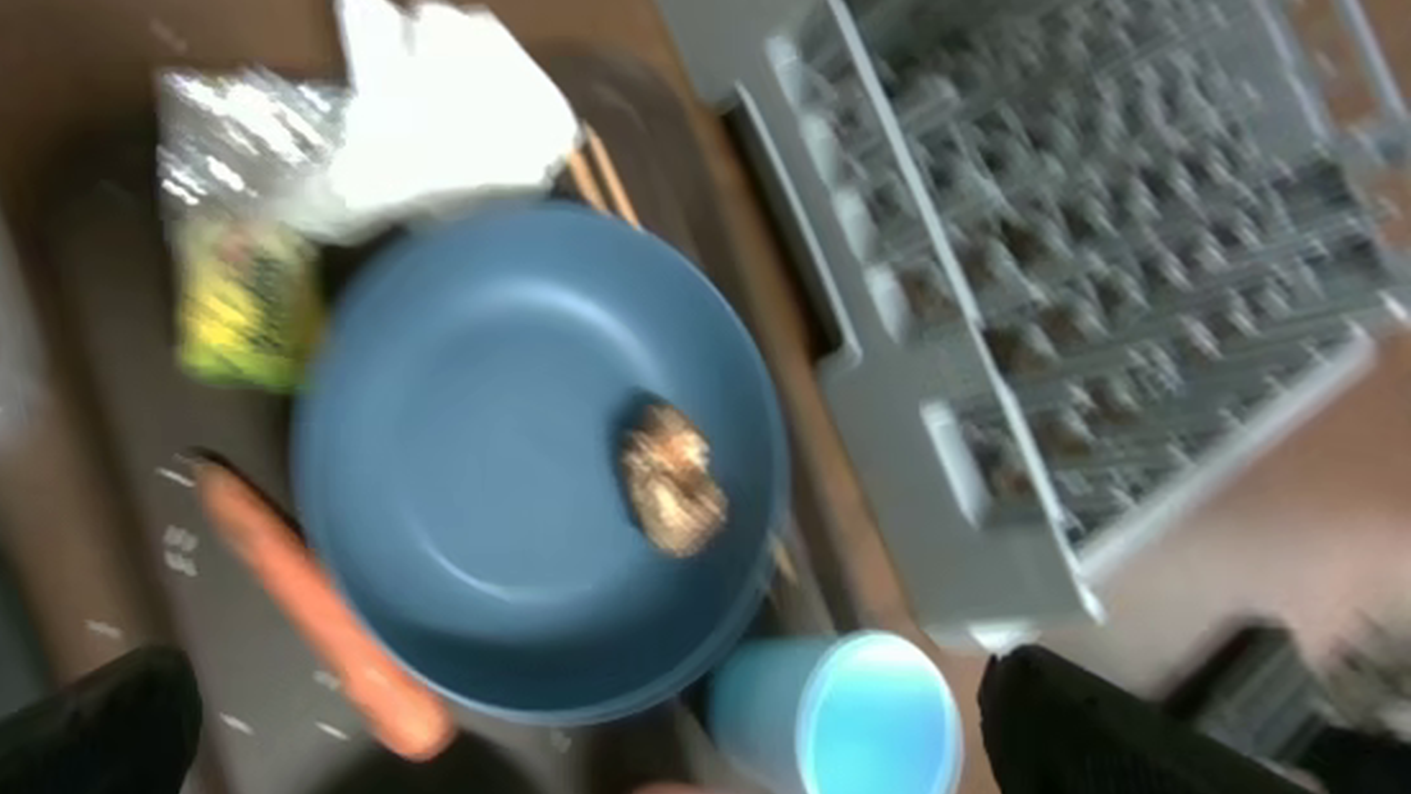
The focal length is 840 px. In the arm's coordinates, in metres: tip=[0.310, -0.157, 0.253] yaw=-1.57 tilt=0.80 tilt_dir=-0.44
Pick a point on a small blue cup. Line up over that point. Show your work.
Small blue cup: at (815, 687)
Spot straight below the gripper: (330, 632)
Offset right in the picture ≈ 0.180 m
Offset up in the picture ≈ -0.019 m
Picture right, in the arm's axes = (cos(yaw), sin(yaw)) = (cos(-1.57), sin(-1.57)) = (0.001, -1.000)
Picture up, in the arm's axes = (-sin(yaw), cos(yaw)) = (1.000, 0.001)
Move = offset right * picture right + offset up * picture up = 0.180 * (0.001, -1.000) + (-0.019) * (1.000, 0.001) = (-0.019, -0.180) m
Goal = tip + move = (0.310, -0.157) + (-0.019, -0.180) = (0.291, -0.337) m
Distance to move = sqrt((-0.019)^2 + (-0.180)^2) = 0.181 m
Lined up before moving (within 0.02 m)? 0.181 >= 0.02, so no
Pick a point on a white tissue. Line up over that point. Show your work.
White tissue: at (457, 121)
Spot straight below the gripper: (330, 632)
Offset right in the picture ≈ 0.030 m
Offset up in the picture ≈ 0.209 m
Picture right, in the arm's axes = (cos(yaw), sin(yaw)) = (cos(-1.57), sin(-1.57)) = (0.001, -1.000)
Picture up, in the arm's axes = (-sin(yaw), cos(yaw)) = (1.000, 0.001)
Move = offset right * picture right + offset up * picture up = 0.030 * (0.001, -1.000) + 0.209 * (1.000, 0.001) = (0.209, -0.030) m
Goal = tip + move = (0.310, -0.157) + (0.209, -0.030) = (0.519, -0.187) m
Distance to move = sqrt(0.209^2 + (-0.030)^2) = 0.211 m
Lined up before moving (within 0.02 m)? 0.211 >= 0.02, so no
